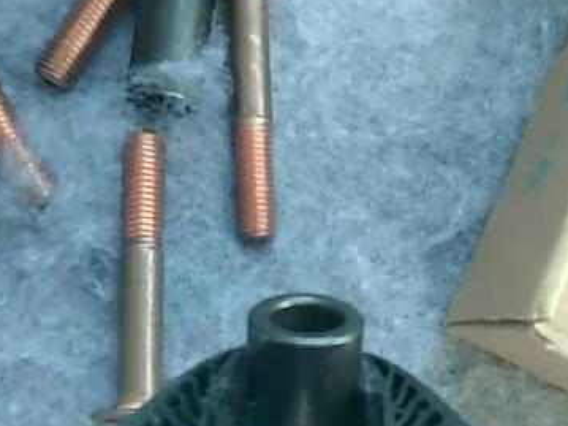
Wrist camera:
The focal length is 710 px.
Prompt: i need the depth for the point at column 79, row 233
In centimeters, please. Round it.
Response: 17 cm or so.

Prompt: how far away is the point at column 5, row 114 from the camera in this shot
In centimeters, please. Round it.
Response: About 17 cm from the camera.

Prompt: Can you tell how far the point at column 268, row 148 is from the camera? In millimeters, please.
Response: Estimated at 177 mm.

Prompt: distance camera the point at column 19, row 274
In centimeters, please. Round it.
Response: About 17 cm.

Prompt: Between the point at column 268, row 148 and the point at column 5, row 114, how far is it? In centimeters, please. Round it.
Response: Around 6 cm, point to point.

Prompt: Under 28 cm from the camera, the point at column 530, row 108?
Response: Yes.

